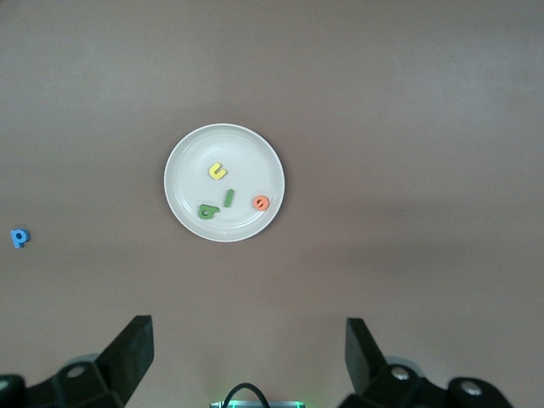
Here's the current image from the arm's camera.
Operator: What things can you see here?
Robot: A white plate with four colourful letter-like pieces on it, a blue letter off to the left, and black gripper parts along the bottom edge.
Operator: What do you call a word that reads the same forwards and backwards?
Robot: It is called a palindrome.
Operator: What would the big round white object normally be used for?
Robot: It is normally used for serving or holding food.
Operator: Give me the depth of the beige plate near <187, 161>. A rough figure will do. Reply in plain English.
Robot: From the look of it, the beige plate near <187, 161> is 55 cm from the camera.
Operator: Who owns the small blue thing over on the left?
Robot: Can't tell from the photo.
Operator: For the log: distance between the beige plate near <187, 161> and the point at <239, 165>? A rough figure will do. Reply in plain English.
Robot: In the real scene, the beige plate near <187, 161> and the point at <239, 165> are separated by 9 cm, point to point.
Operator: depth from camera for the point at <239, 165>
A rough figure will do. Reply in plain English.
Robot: The distance from the camera to the point at <239, 165> is 56 cm.
